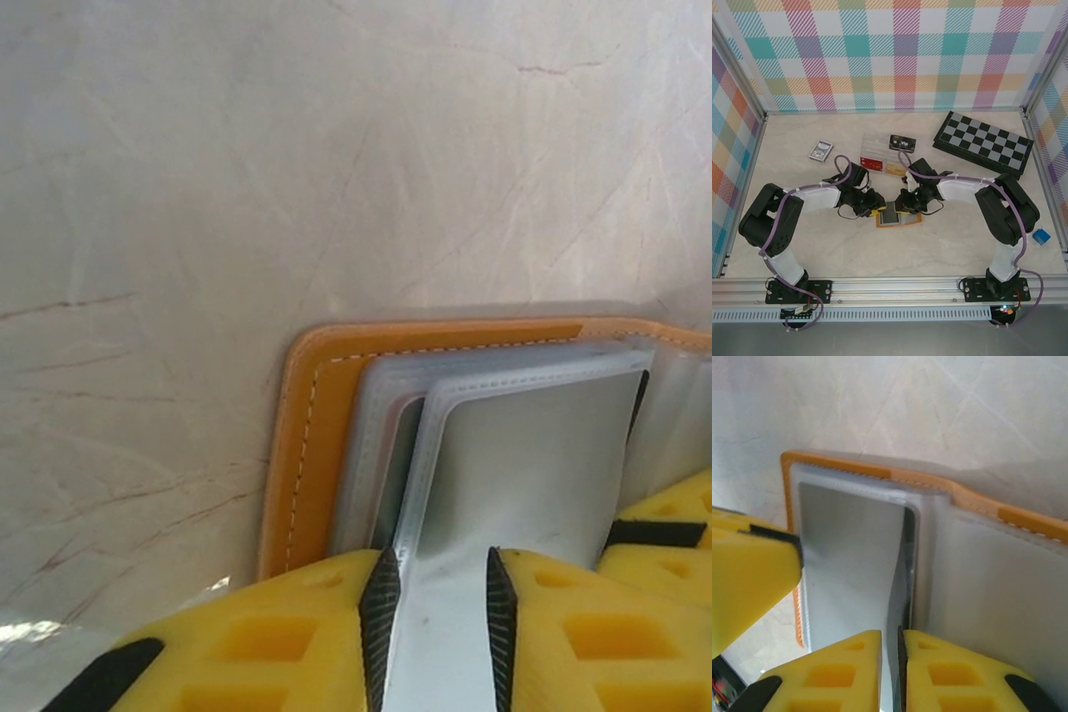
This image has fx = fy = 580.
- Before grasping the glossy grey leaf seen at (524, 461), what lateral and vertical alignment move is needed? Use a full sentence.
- Lining up the fingers on the glossy grey leaf seen at (524, 461) means moving them 15 mm to the right and 13 mm up.
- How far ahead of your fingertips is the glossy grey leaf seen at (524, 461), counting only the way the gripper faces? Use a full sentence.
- Looking down the gripper's axis, the fingertips are behind the glossy grey leaf seen at (524, 461) by 13 mm.
